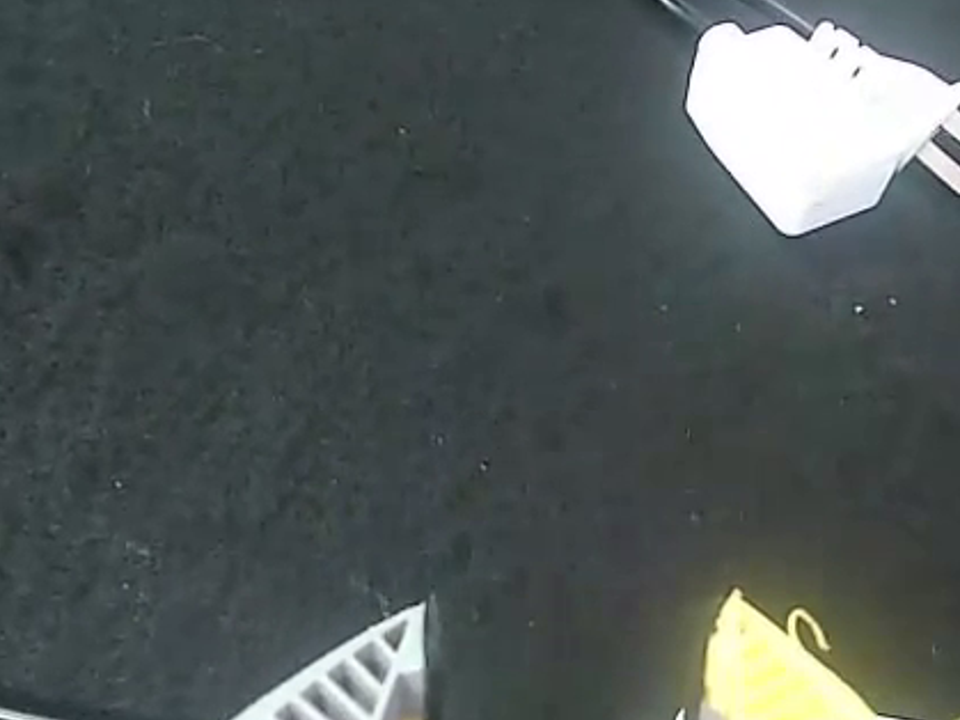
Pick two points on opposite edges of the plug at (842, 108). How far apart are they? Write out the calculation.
True size ≈ 5.6 cm
Edges: (706, 142), (948, 82)
Size in the image = √((948 - 706)² + (142 - 82)²) = 249 px
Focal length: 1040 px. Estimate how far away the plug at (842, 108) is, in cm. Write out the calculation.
Depth = focal length × true size / size in the image = 1040 × 5.6 / 249 = 23.4 cm
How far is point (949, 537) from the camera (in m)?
0.212
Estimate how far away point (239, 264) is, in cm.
22.5
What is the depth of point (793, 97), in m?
0.237
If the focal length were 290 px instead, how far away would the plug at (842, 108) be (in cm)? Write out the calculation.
Depth = focal length × true size / size in the image = 290 × 5.6 / 249 = 6.5 cm
